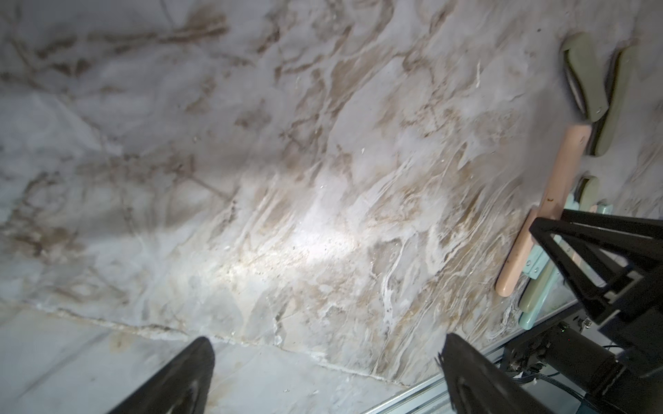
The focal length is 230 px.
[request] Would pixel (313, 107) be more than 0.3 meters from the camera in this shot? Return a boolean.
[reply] false
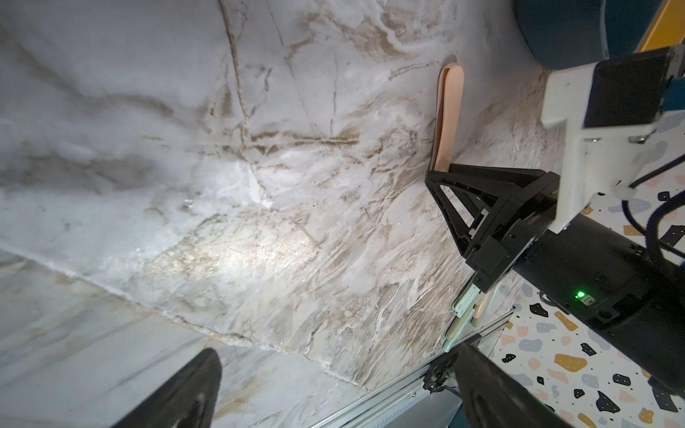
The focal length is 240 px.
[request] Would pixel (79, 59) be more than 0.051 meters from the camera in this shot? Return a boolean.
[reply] true
